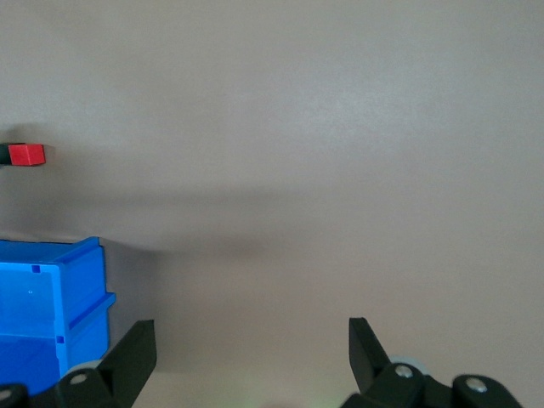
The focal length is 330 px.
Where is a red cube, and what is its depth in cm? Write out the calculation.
Position in the image: (26, 155)
Edge pixels: (27, 144), (27, 165)
Apparent span = 165 − 144 = 21 px
Actual span ≈ 3.7 cm
Depth = focal length × actual span / apparent span = 330 × 3.7 / 21 = 58.1 cm
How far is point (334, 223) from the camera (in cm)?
60.0
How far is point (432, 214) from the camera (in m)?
0.584
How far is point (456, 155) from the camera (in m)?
0.561
